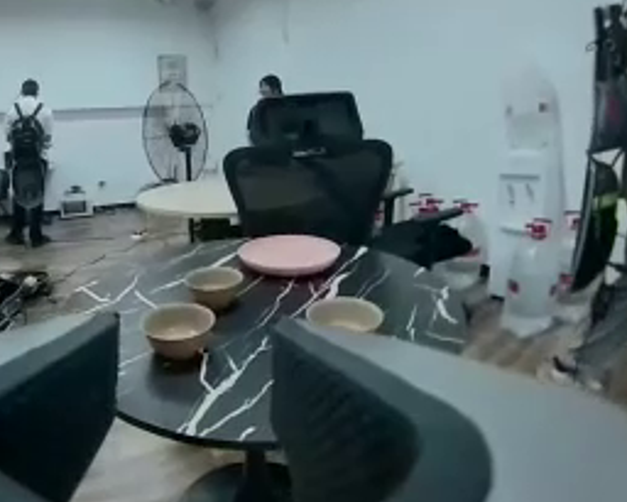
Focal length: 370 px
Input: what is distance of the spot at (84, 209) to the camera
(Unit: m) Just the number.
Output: 4.20
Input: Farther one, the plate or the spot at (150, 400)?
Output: plate
